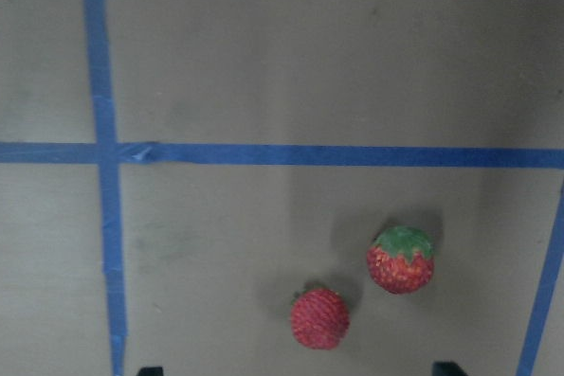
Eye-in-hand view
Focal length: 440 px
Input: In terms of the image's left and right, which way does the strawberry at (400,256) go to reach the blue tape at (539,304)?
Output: right
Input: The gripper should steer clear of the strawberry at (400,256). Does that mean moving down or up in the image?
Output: down
